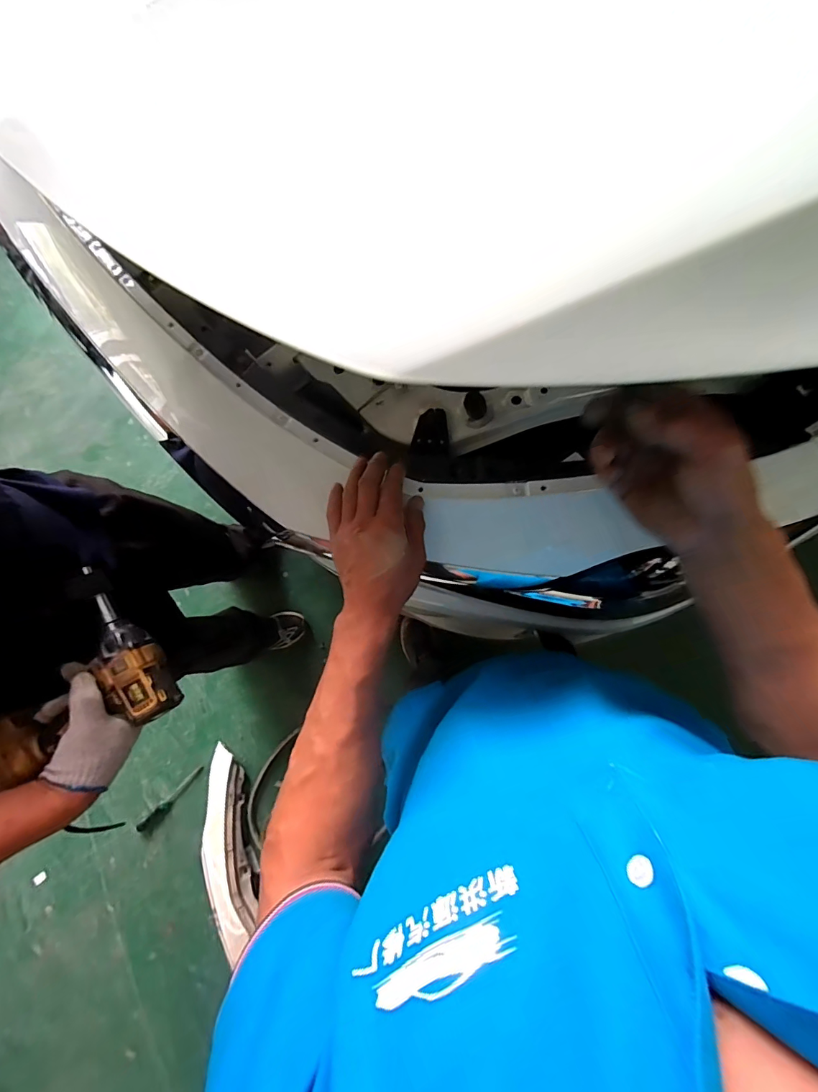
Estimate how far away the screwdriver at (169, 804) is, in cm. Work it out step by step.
Opposite edges: (203, 768), (139, 833)
Real size across the line of sight: about 29.7 cm
Size in the image = sqrt((203 - 139)^2 + (833 - 768)^2) = 91 px
Focal length: about 440 px
Distance = focal length * real size / size in the image = 440 * 29.7 / 91 = 143.6 cm
